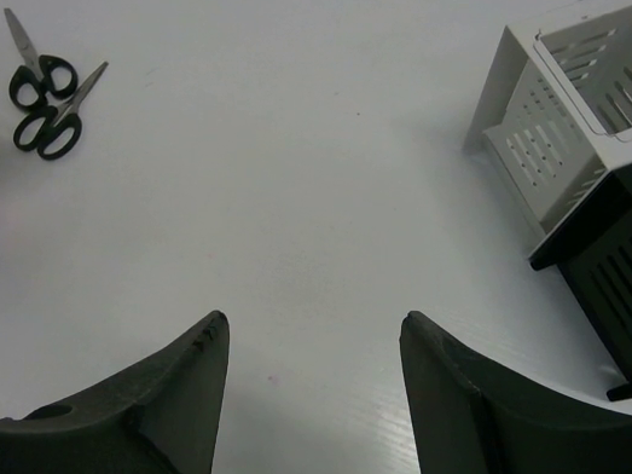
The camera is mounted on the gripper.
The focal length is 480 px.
If a plan requires the scissors near (61, 119) to be left of the gripper in the camera view, is that requirement met?
yes
Is the right half of the image free of the scissors near (61, 119)?
yes
